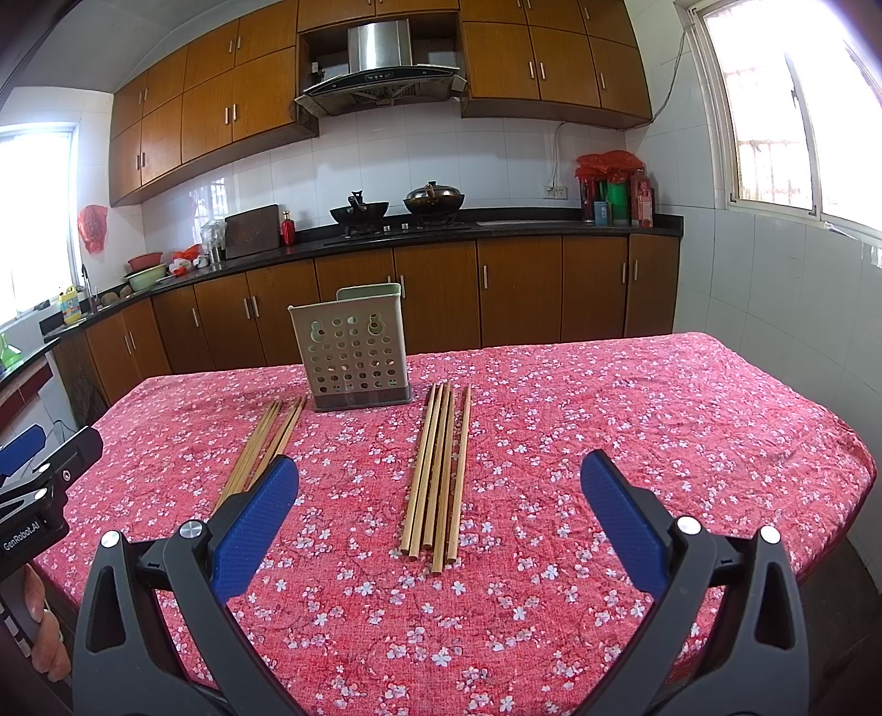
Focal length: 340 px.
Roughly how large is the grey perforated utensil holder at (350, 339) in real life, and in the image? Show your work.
Physical span ~ 15.2 cm
Opposite edges: (343, 289), (355, 407)
Span in the image = sqrt((355 - 343)**2 + (407 - 289)**2) = 119 px
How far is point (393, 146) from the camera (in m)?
1.746
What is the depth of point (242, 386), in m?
0.493
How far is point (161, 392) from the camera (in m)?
0.480
